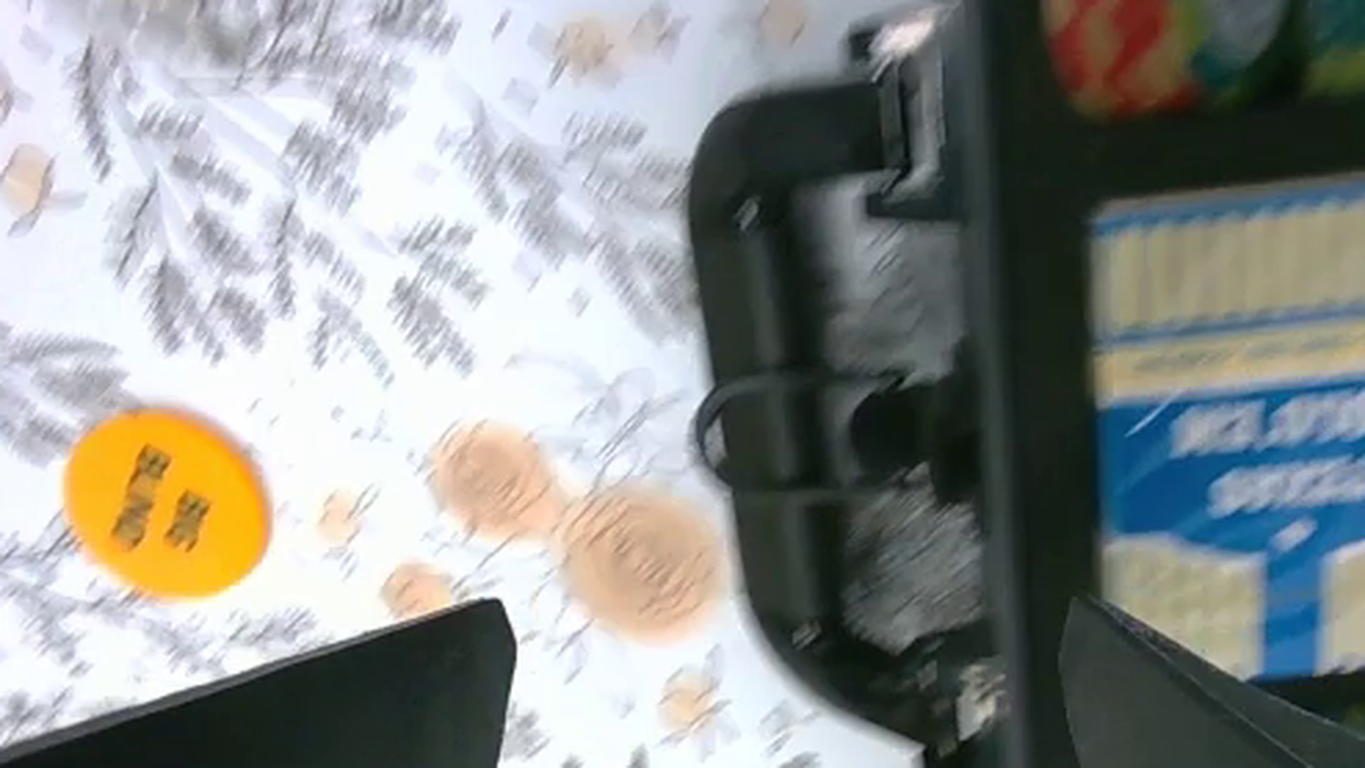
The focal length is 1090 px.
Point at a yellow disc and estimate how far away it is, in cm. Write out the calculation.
Position in the image: (169, 504)
Opposite edges: (67, 502), (266, 502)
Size in pixels = 266 − 67 = 199 px
Physical size ≈ 5.1 cm
Depth = focal length × physical size / size in pixels = 1090 × 5.1 / 199 = 27.9 cm
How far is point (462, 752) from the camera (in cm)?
12.7
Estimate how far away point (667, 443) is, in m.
0.26
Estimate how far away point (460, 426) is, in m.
0.26
